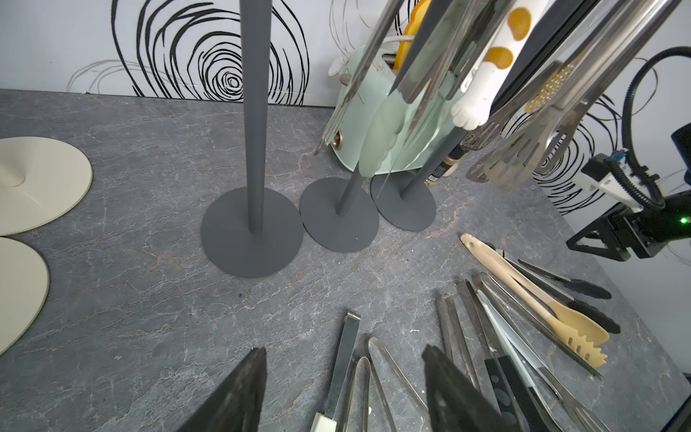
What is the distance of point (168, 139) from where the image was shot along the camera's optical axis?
0.388m

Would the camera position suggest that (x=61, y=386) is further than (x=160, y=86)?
No

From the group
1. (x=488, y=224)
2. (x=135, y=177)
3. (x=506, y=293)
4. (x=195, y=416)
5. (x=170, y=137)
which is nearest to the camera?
(x=195, y=416)

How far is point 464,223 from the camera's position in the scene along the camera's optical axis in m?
0.493

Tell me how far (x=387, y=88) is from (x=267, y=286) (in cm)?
30.4

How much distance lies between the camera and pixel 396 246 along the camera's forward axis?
415 mm

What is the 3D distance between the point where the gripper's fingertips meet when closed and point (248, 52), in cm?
17.8

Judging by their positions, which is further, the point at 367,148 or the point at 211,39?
the point at 211,39

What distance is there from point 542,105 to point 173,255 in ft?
1.513

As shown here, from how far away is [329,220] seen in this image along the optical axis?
1.312 ft

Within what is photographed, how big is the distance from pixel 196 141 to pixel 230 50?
17.2cm

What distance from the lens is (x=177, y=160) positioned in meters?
0.373

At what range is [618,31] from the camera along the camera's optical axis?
0.191 meters

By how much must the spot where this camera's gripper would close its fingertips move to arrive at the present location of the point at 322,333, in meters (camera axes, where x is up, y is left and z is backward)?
(-0.089, 0.027, -0.218)

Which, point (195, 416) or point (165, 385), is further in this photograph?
point (165, 385)

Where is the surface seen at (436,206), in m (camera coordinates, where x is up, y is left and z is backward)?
(0.024, -0.192, -0.495)

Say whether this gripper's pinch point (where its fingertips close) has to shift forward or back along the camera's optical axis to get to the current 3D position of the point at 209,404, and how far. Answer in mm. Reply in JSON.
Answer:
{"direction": "back", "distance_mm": 31}

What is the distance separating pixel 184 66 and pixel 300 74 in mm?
210

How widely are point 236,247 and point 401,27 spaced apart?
20.21 inches

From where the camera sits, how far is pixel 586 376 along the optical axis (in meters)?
0.396

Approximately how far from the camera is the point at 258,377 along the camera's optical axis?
8.6 cm

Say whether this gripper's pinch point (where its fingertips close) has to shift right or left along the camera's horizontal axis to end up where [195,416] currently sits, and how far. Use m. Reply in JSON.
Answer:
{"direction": "left", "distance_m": 0.038}

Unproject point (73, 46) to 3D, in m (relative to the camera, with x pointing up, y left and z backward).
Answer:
(0.241, 0.403, -0.361)

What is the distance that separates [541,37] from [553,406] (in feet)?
1.503

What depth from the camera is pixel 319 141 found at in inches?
19.17

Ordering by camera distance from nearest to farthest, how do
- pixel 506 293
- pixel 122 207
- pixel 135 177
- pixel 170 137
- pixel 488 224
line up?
pixel 122 207, pixel 135 177, pixel 170 137, pixel 506 293, pixel 488 224

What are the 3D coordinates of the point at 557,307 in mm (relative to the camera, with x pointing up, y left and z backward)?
(-147, -378, -425)
